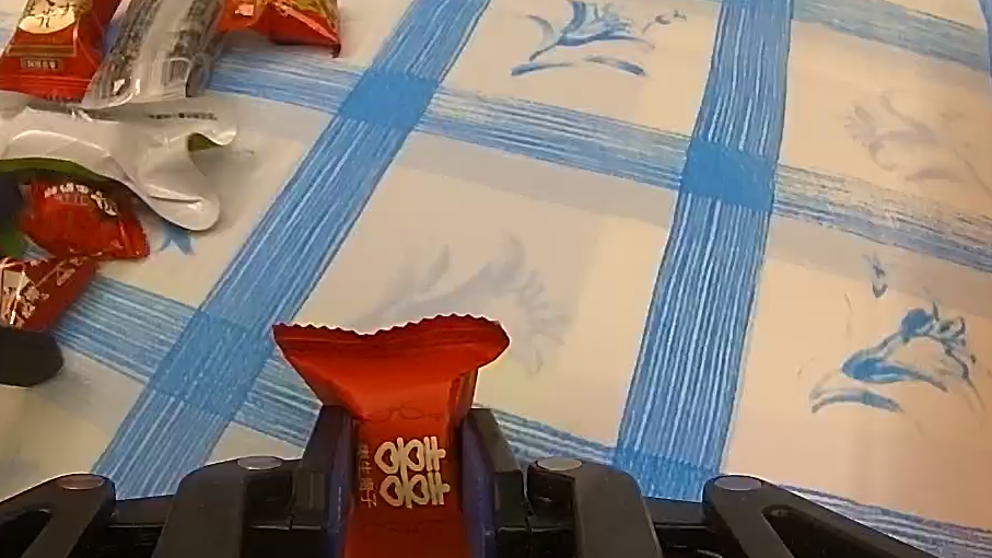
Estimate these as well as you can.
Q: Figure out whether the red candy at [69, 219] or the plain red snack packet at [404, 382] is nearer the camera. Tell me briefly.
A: the plain red snack packet
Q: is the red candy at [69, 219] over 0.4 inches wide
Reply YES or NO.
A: YES.
